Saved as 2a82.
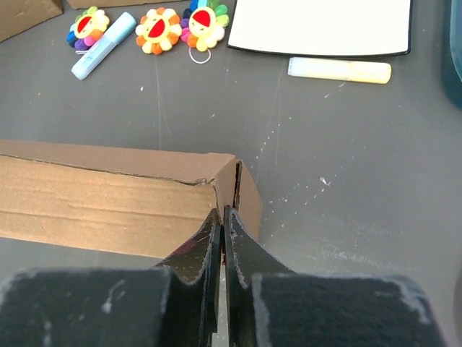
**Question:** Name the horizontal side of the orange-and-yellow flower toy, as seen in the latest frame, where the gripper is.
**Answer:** Right

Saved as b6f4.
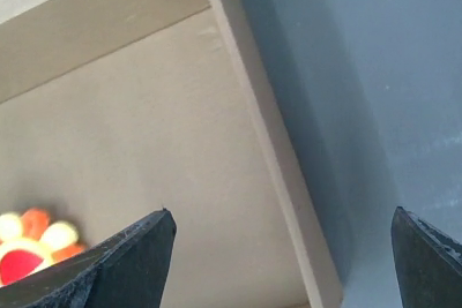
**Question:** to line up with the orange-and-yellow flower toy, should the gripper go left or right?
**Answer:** Left

